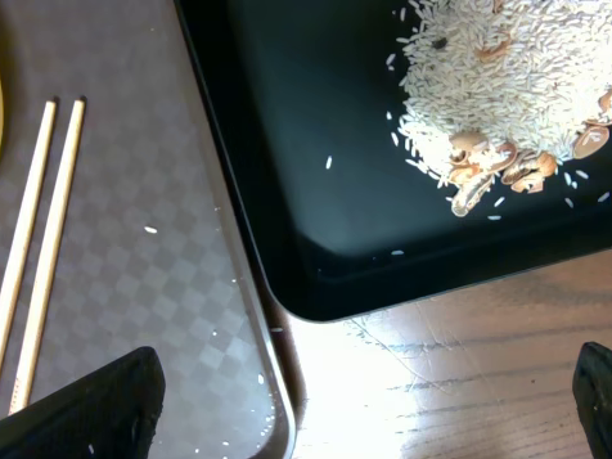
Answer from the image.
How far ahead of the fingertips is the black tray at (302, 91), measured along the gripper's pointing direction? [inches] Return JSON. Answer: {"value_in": 6}
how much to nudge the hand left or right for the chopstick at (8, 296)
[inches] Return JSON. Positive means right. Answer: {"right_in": -8}
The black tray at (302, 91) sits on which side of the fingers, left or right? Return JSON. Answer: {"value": "left"}
